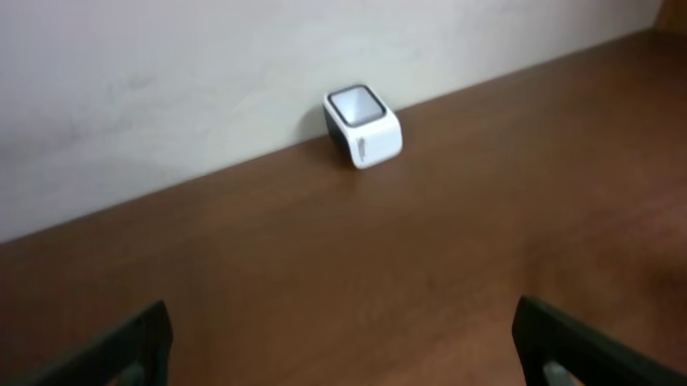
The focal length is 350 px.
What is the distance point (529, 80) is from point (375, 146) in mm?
400

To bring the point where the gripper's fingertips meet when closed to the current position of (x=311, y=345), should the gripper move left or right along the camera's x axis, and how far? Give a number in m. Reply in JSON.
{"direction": "left", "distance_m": 0.030}

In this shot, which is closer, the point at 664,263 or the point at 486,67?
the point at 664,263

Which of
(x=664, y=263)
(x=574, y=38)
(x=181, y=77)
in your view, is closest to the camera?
(x=664, y=263)

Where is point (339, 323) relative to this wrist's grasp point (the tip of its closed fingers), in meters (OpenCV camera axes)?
(-0.004, 0.096, 0.254)

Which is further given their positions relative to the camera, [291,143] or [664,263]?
[291,143]

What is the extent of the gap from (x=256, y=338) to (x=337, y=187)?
243 mm

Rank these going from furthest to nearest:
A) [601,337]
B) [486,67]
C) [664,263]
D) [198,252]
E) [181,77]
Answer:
[486,67] → [181,77] → [198,252] → [664,263] → [601,337]

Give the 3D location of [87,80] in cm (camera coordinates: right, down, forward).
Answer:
(-34.1, -15.0, 45.8)

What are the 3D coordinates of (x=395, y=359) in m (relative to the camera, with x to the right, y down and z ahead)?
(0.046, 0.150, 0.314)

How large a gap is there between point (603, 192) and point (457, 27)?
0.376m

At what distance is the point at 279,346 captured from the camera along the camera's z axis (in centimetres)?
33.9

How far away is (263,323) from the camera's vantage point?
0.361 metres

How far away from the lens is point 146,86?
488 millimetres

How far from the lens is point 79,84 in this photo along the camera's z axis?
457 millimetres

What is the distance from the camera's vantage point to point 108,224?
20.56 inches

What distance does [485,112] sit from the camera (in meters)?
0.625

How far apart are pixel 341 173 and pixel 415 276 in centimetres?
22.0

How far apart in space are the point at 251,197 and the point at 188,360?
0.245 m

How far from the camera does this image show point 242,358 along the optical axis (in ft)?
1.098

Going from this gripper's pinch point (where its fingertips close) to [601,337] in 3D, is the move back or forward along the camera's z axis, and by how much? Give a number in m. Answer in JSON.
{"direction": "back", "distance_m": 0.026}

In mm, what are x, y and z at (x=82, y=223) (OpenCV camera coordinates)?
(-405, 46, 534)

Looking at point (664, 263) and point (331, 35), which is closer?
point (664, 263)

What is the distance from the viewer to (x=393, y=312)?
0.351m

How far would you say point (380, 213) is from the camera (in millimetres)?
462

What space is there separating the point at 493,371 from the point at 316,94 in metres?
0.473

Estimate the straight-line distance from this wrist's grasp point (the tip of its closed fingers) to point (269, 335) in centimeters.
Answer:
28.6
